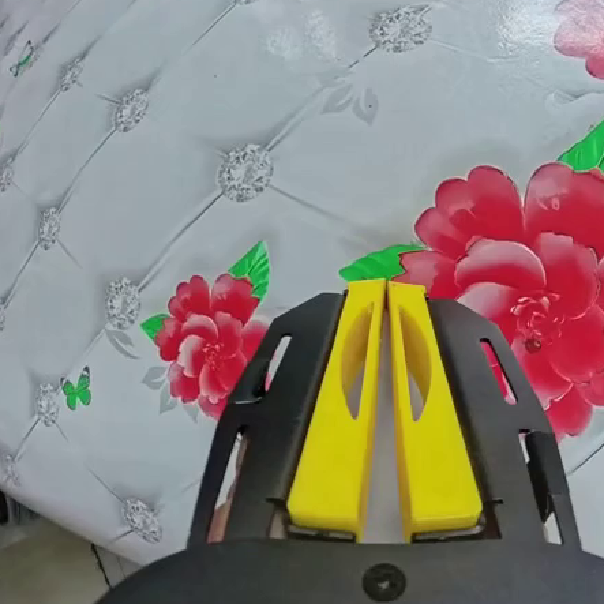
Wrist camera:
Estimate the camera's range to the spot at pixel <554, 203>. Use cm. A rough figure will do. 14 centimetres
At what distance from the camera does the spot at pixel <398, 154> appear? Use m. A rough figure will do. 0.17 metres
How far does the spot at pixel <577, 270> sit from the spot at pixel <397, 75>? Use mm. 133 millimetres
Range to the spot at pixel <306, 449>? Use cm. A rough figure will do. 7 centimetres
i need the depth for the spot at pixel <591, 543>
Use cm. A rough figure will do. 13 centimetres
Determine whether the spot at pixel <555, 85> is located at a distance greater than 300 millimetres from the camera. no
